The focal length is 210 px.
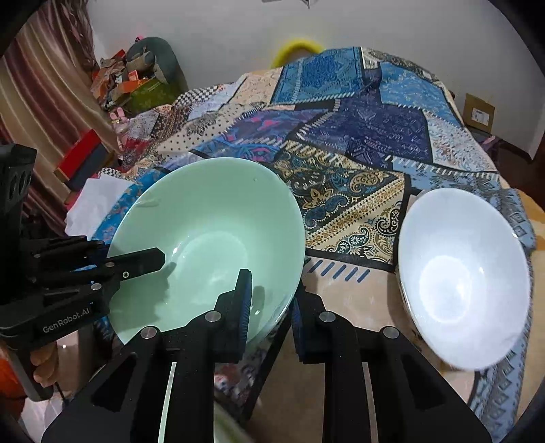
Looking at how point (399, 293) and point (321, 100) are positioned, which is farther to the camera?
point (321, 100)

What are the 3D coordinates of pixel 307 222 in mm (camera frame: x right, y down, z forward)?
(36, -3, 186)

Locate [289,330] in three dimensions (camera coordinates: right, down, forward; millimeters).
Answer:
(16, 75, 139)

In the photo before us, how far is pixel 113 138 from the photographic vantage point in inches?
46.89

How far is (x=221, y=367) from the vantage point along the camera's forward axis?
5.04 inches

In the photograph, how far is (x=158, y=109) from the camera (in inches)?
29.86

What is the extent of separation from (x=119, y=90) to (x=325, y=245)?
5.129ft

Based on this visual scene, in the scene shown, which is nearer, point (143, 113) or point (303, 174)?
point (303, 174)

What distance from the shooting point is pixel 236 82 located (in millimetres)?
598

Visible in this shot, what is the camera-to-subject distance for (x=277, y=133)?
289mm

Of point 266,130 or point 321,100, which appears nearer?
point 266,130

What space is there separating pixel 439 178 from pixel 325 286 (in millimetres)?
222

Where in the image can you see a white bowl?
[467, 286]

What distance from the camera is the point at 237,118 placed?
43.4 cm

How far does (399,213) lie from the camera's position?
15.9cm

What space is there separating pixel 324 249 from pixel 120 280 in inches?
6.18

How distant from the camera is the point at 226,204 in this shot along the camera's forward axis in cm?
16.6

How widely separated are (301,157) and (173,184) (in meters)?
0.17
